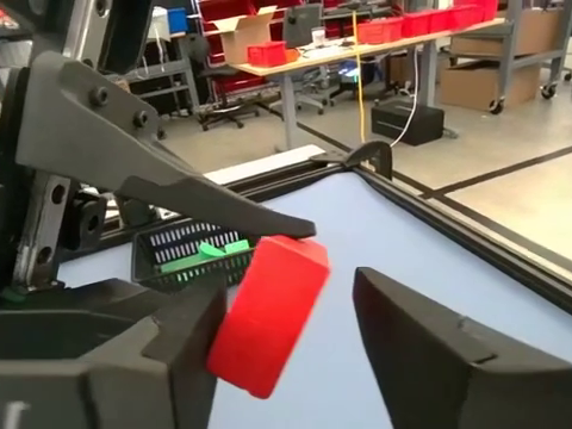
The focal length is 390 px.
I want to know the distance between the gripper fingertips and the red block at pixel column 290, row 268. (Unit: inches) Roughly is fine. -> 1 inch
